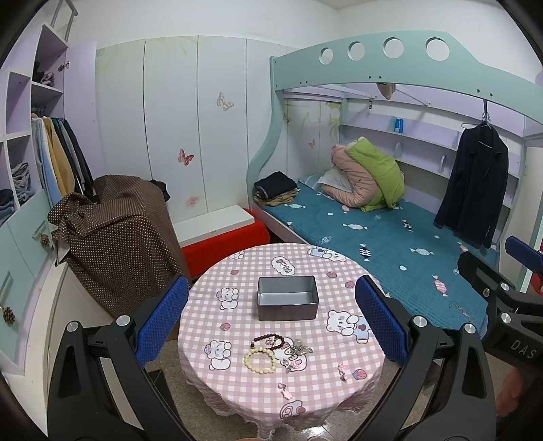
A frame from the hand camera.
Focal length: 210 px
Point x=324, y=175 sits 1.779 m from the camera.
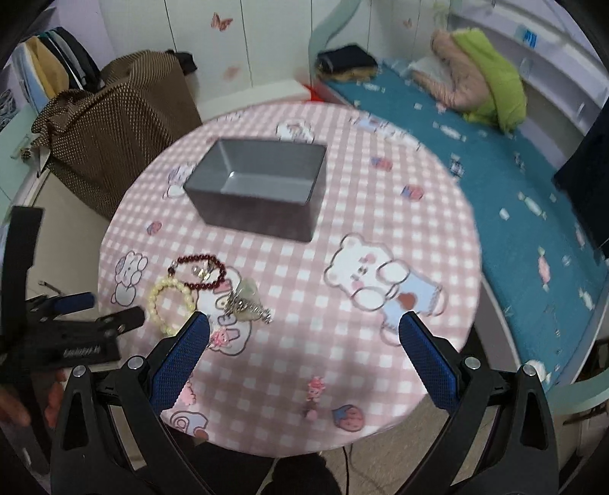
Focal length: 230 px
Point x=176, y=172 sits 0.344 m from the camera.
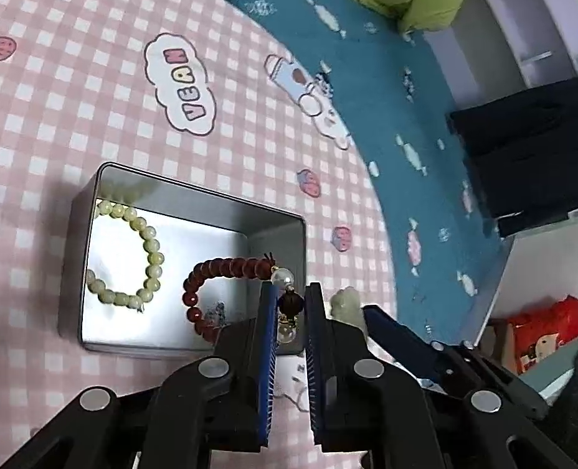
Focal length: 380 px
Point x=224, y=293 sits 0.284 m from the camera.
